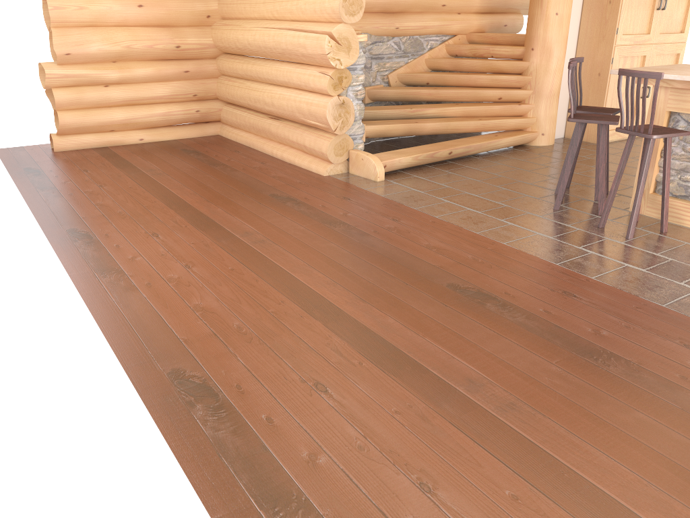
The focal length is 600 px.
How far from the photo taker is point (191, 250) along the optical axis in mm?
4692

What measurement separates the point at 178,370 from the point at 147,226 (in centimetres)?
242

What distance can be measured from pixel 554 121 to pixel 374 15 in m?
2.88

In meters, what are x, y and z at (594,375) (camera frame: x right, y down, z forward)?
(1.28, 0.60, 3.07)

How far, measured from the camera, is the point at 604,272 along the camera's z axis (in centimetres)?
429

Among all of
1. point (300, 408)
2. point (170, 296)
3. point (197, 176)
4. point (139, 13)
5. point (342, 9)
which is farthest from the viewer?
point (139, 13)

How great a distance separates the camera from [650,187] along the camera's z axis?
5.41 m

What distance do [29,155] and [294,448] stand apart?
6907 mm

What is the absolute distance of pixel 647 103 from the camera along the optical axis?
29.3 ft

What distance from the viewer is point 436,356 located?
3.24 meters

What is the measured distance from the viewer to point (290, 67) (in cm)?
710

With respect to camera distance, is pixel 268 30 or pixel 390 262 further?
pixel 268 30

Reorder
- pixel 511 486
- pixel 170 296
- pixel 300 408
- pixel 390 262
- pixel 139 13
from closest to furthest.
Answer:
pixel 511 486 < pixel 300 408 < pixel 170 296 < pixel 390 262 < pixel 139 13

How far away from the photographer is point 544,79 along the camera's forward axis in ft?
26.6

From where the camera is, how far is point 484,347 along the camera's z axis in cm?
334

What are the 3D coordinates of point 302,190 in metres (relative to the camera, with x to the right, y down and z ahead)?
(-0.45, -0.72, 6.28)

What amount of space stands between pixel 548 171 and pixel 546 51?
202cm

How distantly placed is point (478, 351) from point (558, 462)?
0.90 m

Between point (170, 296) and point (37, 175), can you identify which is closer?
point (170, 296)

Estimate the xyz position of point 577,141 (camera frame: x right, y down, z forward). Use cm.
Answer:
(211, -106, 542)

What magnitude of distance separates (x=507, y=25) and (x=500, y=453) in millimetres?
8224

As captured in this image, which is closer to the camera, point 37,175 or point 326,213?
point 326,213

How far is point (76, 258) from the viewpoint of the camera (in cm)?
454
